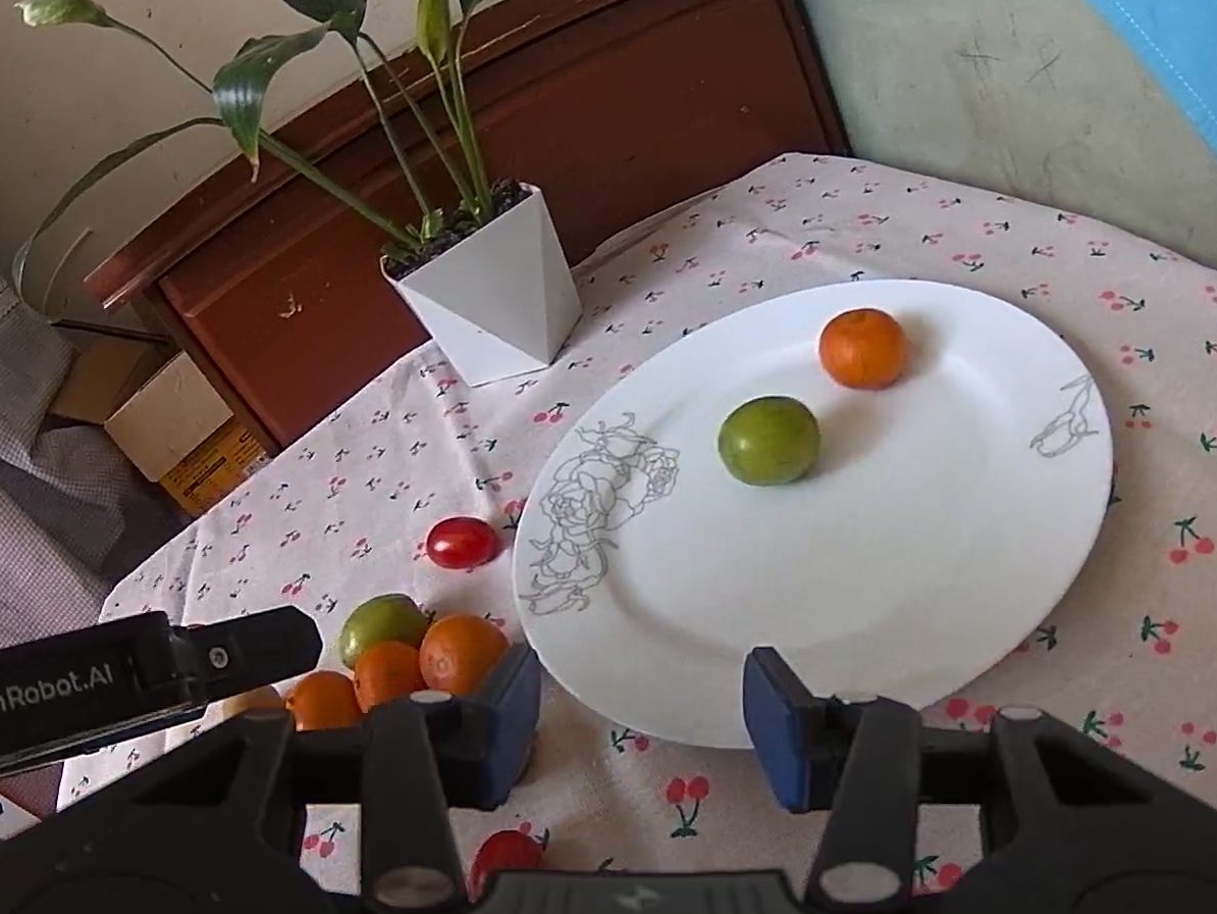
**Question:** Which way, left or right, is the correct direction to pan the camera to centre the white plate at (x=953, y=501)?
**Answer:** Right

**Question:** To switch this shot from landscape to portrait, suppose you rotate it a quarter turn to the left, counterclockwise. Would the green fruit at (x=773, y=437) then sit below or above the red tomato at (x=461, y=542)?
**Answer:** Above

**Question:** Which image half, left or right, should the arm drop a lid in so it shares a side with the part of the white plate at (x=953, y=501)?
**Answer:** Right

